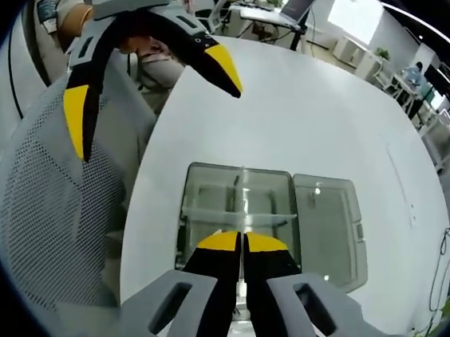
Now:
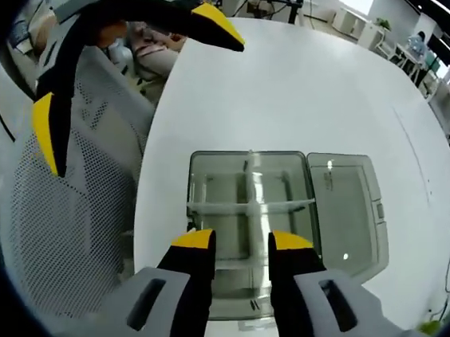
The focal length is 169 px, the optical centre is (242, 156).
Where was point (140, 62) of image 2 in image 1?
[143, 69]
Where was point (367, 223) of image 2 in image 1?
[347, 241]
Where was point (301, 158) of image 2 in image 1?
[288, 178]
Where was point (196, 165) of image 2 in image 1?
[192, 175]
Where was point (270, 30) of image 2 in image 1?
[271, 56]
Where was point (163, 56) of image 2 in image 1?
[166, 67]
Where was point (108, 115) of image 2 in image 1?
[113, 117]
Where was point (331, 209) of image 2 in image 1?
[312, 226]
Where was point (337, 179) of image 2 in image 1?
[320, 200]
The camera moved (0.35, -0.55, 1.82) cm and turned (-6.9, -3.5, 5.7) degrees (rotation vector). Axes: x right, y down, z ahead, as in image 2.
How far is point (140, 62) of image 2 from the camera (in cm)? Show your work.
Match in image 1: (143, 69)
Lens distortion: too large to triangulate
Depth by eye ~ 78.4 cm
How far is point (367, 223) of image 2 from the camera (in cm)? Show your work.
Match in image 1: (347, 241)
Lens distortion: too large to triangulate
Depth by eye ~ 15.3 cm
